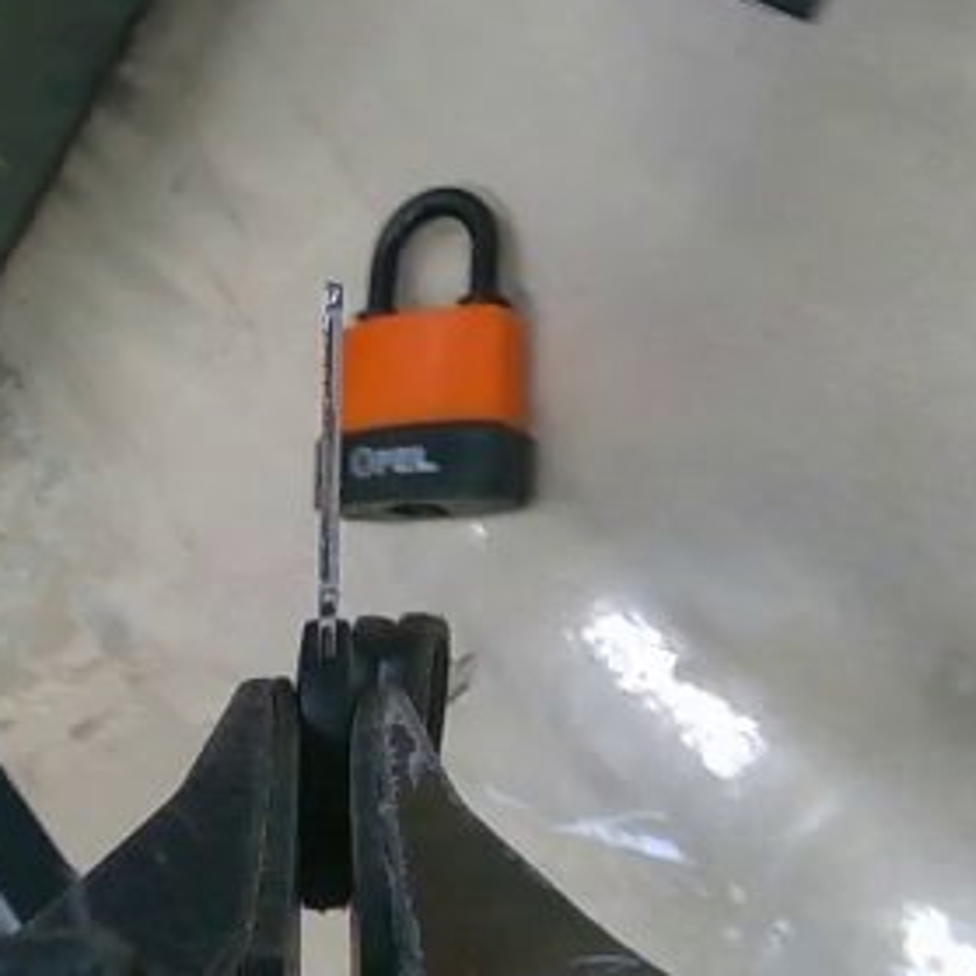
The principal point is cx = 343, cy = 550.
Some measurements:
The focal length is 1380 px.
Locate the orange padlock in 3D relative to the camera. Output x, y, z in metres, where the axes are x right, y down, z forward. 0.019, -0.026, 0.280
